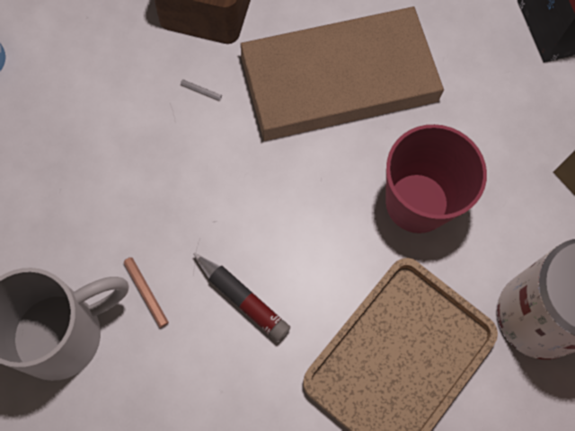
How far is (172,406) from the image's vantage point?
60.6 cm

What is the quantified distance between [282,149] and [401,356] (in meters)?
0.21

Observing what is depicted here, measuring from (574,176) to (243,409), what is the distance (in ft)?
1.12

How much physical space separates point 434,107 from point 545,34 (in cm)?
12.1

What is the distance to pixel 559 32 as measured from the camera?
2.202ft

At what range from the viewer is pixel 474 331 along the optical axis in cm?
62.9

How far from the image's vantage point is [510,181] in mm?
675

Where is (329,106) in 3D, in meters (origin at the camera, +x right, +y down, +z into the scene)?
(0.036, -0.095, 0.665)

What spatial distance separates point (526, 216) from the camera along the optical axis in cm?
66.5

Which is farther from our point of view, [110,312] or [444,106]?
[444,106]

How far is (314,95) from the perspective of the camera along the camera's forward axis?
66.8 cm

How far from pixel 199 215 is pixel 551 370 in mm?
320

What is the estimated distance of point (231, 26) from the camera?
0.68 meters

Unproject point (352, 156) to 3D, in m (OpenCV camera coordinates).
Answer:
(0.058, -0.052, 0.678)

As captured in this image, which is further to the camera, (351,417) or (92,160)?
(92,160)

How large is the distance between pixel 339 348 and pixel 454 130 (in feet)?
0.65

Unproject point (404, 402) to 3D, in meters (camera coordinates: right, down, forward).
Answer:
(0.094, 0.150, 0.610)

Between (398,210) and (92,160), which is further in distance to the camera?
(92,160)

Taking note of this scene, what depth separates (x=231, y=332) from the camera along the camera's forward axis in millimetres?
626

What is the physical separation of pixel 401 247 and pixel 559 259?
0.15m

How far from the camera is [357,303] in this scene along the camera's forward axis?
63.7cm
